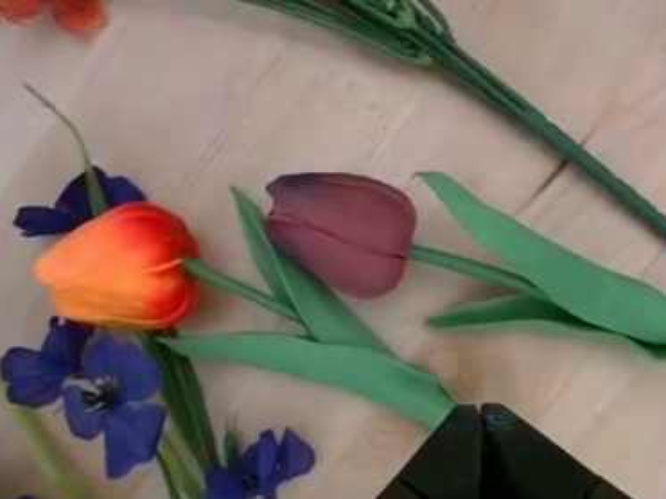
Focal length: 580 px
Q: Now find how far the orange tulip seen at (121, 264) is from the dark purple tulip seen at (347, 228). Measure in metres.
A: 0.062
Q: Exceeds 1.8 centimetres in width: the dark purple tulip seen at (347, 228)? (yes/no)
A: Yes
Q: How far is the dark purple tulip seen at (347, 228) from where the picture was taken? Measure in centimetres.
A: 15.9
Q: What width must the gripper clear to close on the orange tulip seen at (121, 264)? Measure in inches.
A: 1.6
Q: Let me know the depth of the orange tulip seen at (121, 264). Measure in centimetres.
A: 15.7
